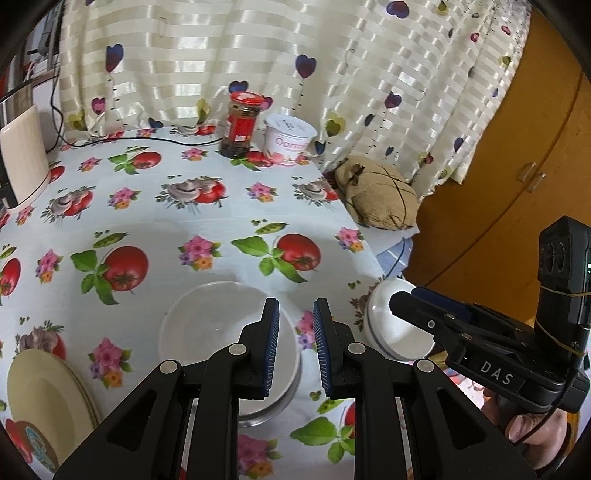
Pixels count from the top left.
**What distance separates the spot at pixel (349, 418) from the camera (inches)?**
8.0

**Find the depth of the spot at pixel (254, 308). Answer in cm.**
19.0

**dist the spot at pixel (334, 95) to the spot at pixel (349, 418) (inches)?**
23.8

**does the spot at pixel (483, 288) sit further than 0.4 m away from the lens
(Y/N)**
Y.

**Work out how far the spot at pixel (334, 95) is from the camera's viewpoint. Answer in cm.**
44.1

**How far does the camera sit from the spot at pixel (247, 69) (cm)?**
37.5

